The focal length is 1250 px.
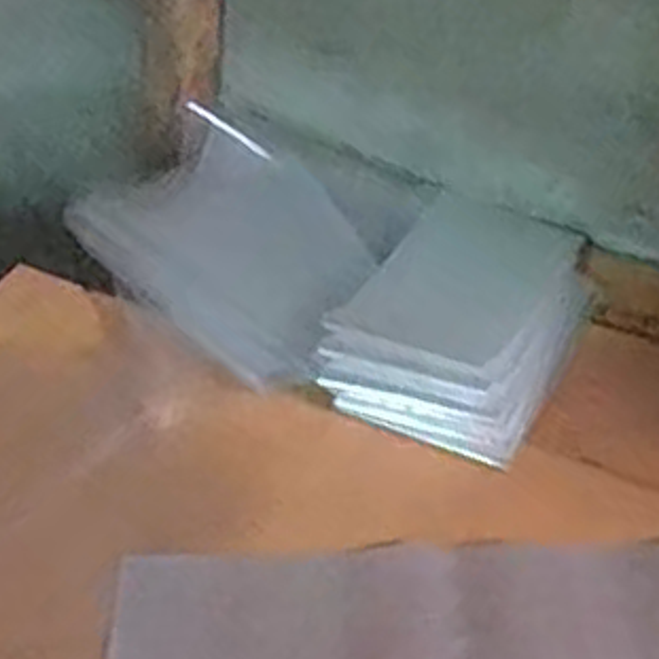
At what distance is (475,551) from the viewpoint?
0.708m

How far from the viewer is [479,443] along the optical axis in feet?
2.475

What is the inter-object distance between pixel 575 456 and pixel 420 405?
9.5 centimetres

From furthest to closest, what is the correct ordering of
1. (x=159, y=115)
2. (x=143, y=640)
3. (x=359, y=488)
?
(x=159, y=115) → (x=359, y=488) → (x=143, y=640)

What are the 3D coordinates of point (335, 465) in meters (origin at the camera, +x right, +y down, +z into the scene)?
(0.003, 0.079, 0.750)

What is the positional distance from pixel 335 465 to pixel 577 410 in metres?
0.151

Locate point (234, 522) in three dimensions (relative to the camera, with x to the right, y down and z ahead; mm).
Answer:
(-54, 107, 715)

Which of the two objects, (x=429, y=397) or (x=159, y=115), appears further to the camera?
(x=159, y=115)

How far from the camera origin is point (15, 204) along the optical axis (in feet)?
3.973

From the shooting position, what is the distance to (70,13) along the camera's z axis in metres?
1.050

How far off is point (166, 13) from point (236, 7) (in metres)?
0.053

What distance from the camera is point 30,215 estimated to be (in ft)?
3.937

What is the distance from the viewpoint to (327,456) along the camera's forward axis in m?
0.754

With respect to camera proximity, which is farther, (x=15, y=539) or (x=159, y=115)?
(x=159, y=115)

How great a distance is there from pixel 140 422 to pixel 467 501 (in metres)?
0.201

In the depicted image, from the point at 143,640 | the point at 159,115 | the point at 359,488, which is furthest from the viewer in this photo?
the point at 159,115

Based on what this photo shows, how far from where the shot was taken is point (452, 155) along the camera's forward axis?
3.034ft

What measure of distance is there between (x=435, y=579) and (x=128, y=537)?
0.171 meters

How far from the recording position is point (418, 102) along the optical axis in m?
0.905

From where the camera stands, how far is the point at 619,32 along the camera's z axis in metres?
0.774

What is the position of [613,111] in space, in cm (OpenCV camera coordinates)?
(18.4, -14.2, 81.1)

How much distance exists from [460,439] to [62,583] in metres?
0.244

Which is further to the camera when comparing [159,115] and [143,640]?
[159,115]
